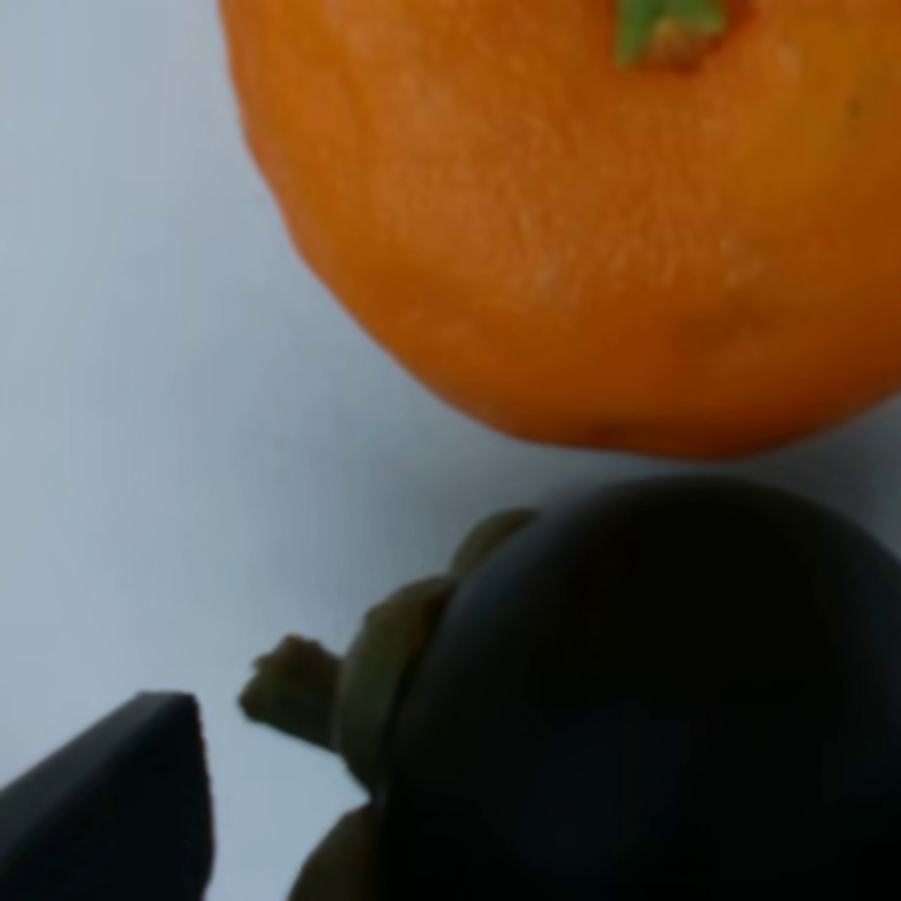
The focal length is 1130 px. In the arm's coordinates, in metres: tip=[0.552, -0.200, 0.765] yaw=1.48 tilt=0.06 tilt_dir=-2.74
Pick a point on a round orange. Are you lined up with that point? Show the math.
Round orange: pixel (659, 207)
Going straight down, the gripper lands at: (638, 612)
Gap right in the image ≈ 0.001 m
Gap up in the image ≈ 0.058 m
Image right, in the arm's axes = (cos(yaw), sin(yaw)) = (cos(1.48), sin(1.48)) = (0.091, 0.996)
Image up, in the arm's axes = (-sin(yaw), cos(yaw)) = (-0.996, 0.091)
Move = gap right · image right + gap up · image up = 0.001 · (0.091, 0.996) + 0.058 · (-0.996, 0.091) = (-0.058, 0.006) m
New position = tip + move = (0.552, -0.200) + (-0.058, 0.006) = (0.494, -0.194) m
Distance to move = √((-0.058)² + 0.006²) = 0.058 m
Lined up (within 0.02 m)? 0.058 ≥ 0.02, so no
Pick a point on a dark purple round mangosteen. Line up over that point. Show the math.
Dark purple round mangosteen: pixel (686, 693)
Going straight down, the gripper lands at: (638, 612)
Gap right in the image ≈ 0.003 m
Gap up in the image ≈ 0.018 m (as if seen from straight overhead; perspective puts the point's pixel below the landing spot)
Image right, in the arm's axes = (cos(yaw), sin(yaw)) = (cos(1.48), sin(1.48)) = (0.091, 0.996)
Image up, in the arm's axes = (-sin(yaw), cos(yaw)) = (-0.996, 0.091)
Move = gap right · image right + gap up · image up = 0.003 · (0.091, 0.996) + 0.018 · (-0.996, 0.091) = (-0.018, 0.005) m
New position = tip + move = (0.552, -0.200) + (-0.018, 0.005) = (0.534, -0.195) m
Distance to move = √((-0.018)² + 0.005²) = 0.019 m
Already lined up (within 0.02 m)? 0.019 < 0.02, so yes
